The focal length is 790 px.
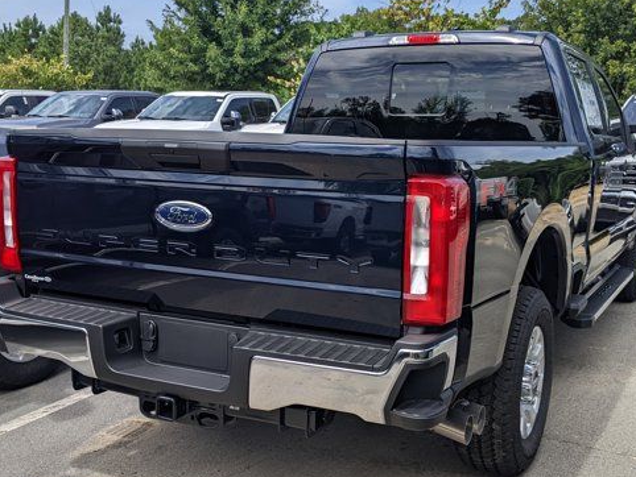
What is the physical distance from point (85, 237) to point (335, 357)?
4.13ft

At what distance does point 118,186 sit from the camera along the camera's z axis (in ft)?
10.5

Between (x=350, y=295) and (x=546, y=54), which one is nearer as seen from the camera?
(x=350, y=295)

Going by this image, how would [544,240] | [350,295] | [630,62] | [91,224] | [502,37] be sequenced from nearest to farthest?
[350,295] → [91,224] → [544,240] → [502,37] → [630,62]

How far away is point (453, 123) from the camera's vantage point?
192 inches

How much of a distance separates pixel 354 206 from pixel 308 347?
0.54 metres

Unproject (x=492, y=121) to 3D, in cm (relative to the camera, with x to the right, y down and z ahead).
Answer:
(105, -70, 475)

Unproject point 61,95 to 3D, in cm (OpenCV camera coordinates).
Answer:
(-528, -294, 1655)

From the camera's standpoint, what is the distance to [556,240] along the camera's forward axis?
4011 millimetres

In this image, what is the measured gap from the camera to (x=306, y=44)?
25.0m

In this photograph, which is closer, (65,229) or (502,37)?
(65,229)

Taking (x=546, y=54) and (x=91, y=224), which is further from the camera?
(x=546, y=54)

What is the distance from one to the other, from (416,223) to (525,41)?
7.88ft

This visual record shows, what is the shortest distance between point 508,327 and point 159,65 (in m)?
25.5

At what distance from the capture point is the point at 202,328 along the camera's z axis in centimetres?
308

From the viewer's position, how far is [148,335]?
3.20 m

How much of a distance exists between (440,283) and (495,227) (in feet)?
1.56

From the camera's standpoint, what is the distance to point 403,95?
197 inches

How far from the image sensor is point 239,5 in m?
25.2

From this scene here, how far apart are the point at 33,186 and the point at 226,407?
1280mm

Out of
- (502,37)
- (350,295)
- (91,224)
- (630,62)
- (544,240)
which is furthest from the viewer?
(630,62)

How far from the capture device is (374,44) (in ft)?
16.7

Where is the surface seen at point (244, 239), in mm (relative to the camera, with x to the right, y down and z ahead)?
(-273, 3, 2972)
